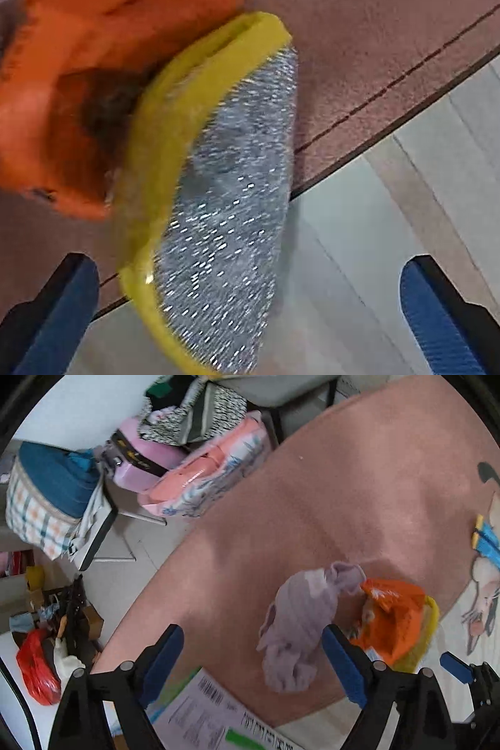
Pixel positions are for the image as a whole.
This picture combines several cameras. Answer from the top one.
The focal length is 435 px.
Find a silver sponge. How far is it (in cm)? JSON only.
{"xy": [224, 200], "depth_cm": 12.1}
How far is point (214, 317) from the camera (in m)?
0.125
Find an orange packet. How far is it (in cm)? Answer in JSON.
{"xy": [83, 86], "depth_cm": 11.8}
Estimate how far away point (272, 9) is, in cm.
14.0
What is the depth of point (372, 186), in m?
0.141
